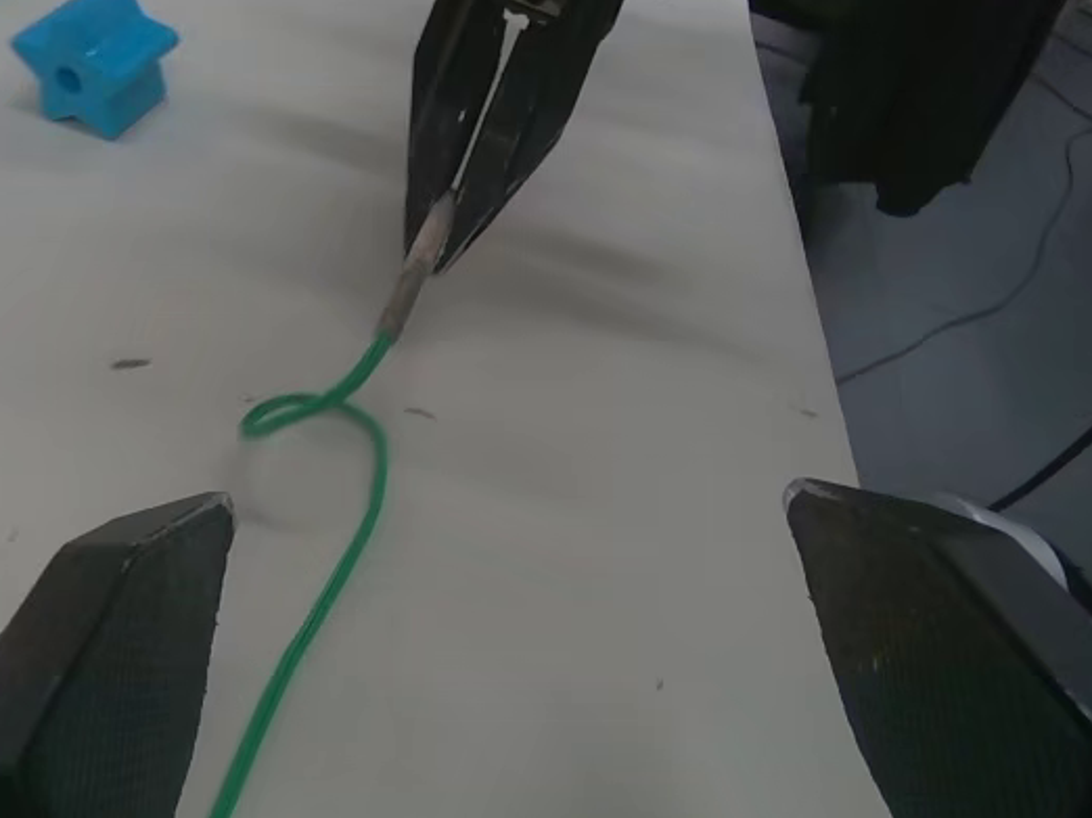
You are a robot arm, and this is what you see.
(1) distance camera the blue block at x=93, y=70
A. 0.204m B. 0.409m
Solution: A
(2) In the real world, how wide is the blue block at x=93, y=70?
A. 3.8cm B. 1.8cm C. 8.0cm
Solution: A
